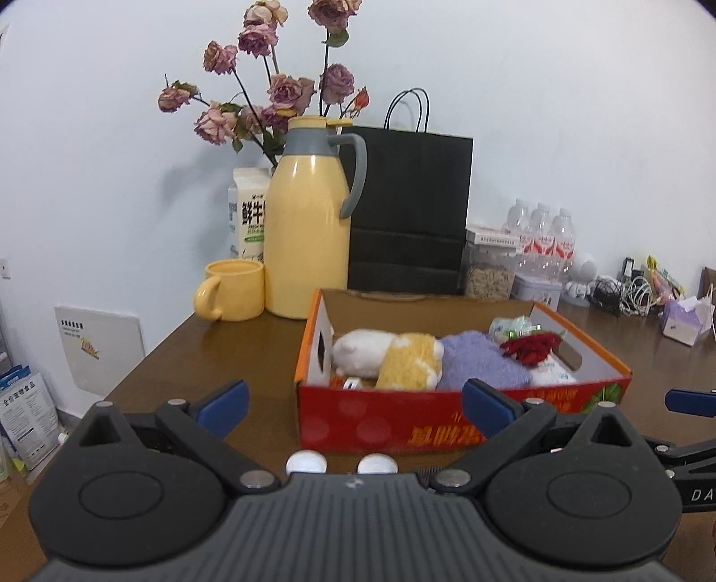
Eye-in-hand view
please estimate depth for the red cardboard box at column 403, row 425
Approximately 237 mm
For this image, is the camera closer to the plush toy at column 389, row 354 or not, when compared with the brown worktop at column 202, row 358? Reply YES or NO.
YES
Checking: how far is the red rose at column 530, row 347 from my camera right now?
Approximately 293 mm
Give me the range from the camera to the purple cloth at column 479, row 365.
Approximately 317 mm
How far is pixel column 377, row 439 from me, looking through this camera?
Approximately 243 mm
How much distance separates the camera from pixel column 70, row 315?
Approximately 802 mm
